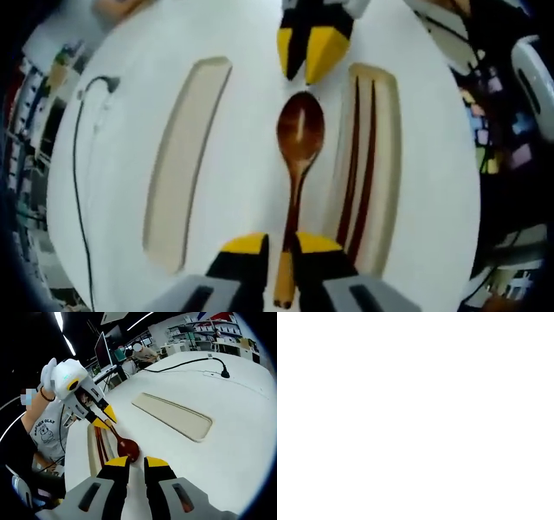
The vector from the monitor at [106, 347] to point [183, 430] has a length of 543 mm.
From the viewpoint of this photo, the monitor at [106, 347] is 384 mm away.
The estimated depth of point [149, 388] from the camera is 321 mm.
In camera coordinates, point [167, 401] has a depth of 219 mm.
